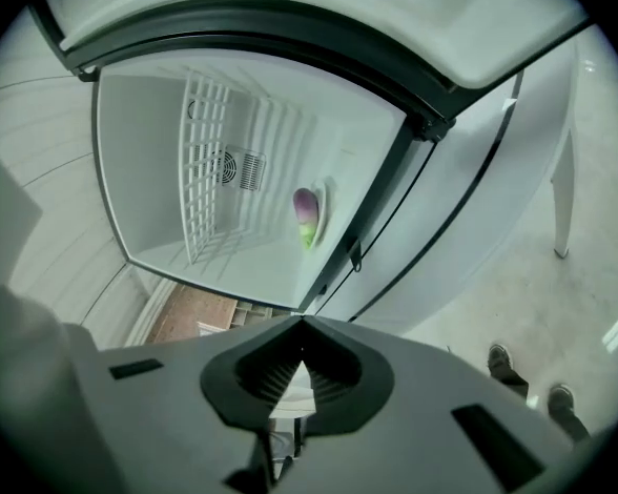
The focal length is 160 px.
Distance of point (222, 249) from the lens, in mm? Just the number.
361
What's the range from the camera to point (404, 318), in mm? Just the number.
147
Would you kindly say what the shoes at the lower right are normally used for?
Protecting the feet while walking
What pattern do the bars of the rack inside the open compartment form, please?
The bars form a grid with rectangular openings.
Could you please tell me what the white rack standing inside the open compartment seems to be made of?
It seems to be made of white plastic or coated wire.
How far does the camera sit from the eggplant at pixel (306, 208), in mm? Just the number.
278
